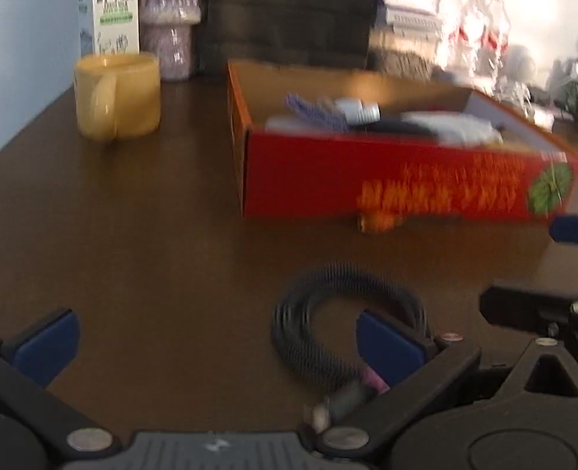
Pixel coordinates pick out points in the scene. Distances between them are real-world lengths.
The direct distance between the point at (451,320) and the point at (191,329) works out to 15.8 cm.
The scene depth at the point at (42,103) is 72.6 cm.
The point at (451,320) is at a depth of 25.9 cm.
